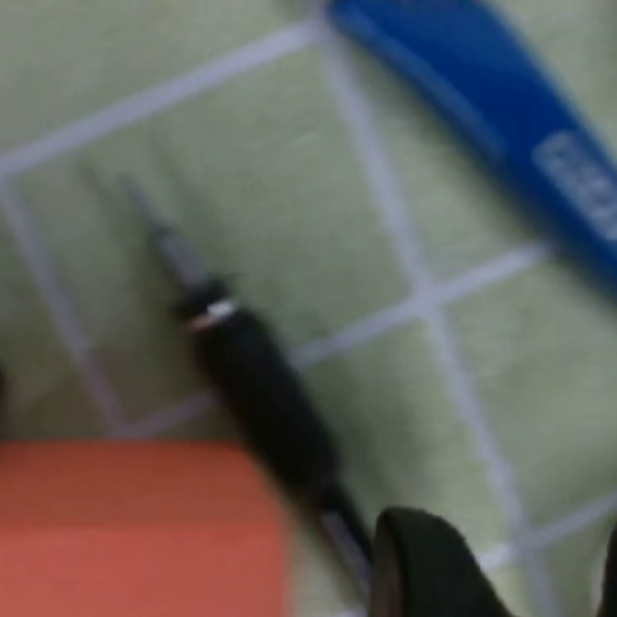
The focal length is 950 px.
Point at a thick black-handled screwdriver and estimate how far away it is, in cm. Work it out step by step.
Position in the image: (239, 357)
Edges: (129, 178), (370, 568)
Span in pixels = sqrt((370 - 129)^2 + (568 - 178)^2) = 458 px
Physical span ≈ 6.4 cm
Distance from the camera = focal length * physical span / span in pixels = 950 * 6.4 / 458 = 13.3 cm
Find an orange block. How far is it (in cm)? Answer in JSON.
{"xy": [121, 565], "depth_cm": 9.9}
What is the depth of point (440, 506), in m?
0.139
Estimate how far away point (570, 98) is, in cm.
13.0
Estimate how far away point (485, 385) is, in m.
0.137
